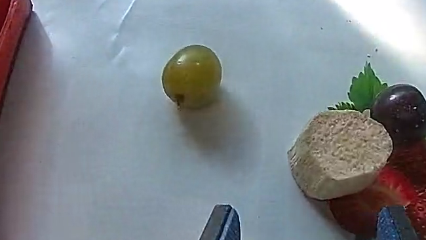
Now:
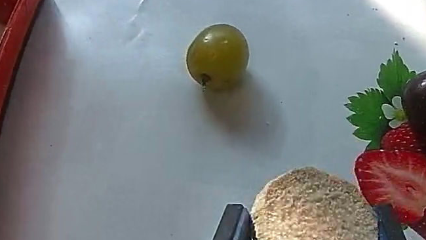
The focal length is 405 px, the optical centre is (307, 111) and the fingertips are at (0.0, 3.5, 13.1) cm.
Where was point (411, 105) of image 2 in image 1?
[380, 119]
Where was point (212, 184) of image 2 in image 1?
[188, 199]
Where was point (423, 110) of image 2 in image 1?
[391, 124]
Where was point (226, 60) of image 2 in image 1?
[199, 81]
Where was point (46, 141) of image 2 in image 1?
[35, 160]
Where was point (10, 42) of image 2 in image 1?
out of view
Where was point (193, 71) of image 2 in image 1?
[169, 91]
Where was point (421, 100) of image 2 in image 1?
[388, 114]
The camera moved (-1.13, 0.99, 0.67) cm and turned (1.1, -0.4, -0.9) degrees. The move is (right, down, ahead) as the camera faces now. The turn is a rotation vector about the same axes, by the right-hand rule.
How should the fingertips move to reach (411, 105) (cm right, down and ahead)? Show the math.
Match in image 1: (380, 119)
Lens distortion: too large to triangulate
Depth ~ 16.7 cm
Right of the camera = (x - centre x) * depth / focal length = (411 - 307) * 16.7 / 405 = 4.3 cm
Down from the camera = (y - centre y) * depth / focal length = (105 - 111) * 16.7 / 405 = -0.2 cm
From the fingertips = (right, down, depth) - fingertips = (4.3, -0.2, 16.7) - (0.0, 3.5, 13.1) = (4.3, -3.7, 3.6) cm
Would the fingertips close on that exact spot? no
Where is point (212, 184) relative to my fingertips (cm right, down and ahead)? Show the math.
Match in image 1: (188, 199)
Lens distortion: too large to triangulate
Depth ~ 14.9 cm
Right of the camera ~ -3.6 cm
Down from the camera ~ 2.8 cm
From the fingertips = (right, down, depth) - fingertips = (-3.6, 2.8, 14.9) - (0.0, 3.5, 13.1) = (-3.6, -0.7, 1.8) cm
Would the fingertips close on that exact spot? no
